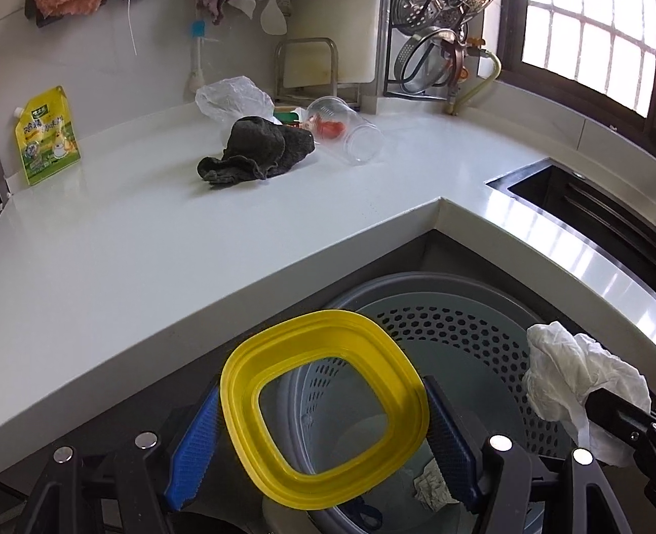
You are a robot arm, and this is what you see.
Is the bin at <451, 325> in excess of 6.2in from the lens? Answer yes or no. yes
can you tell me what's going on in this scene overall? it's a kitchen with a white countertop that bends around a corner, with a sink by a barred window on the right. a robot's grippers are at the bottom, with a yellow square-ish ring at the left one and a crumpled white tissue or cloth at the right one. below the counter there's a grey basket with holes in it, and a dark cloth, a clear plastic cup and a yellow pouch are sitting on the counter.
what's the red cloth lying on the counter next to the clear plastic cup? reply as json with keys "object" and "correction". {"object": "crumpled cloth", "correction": "the cloth next to the cup is dark grey or black, not red"}
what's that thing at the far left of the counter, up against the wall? it's a yellow and green pouch with a white spout cap.
How far does the camera sit from the surface at <369, 397>? 15.0in
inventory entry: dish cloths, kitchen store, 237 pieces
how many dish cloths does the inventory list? the inventory lists 237 pieces.
Work out how far the surface at <158, 373> is from the camera's viewpoint. 6.2in
Give me the depth of the surface at <467, 360>. 12.9in
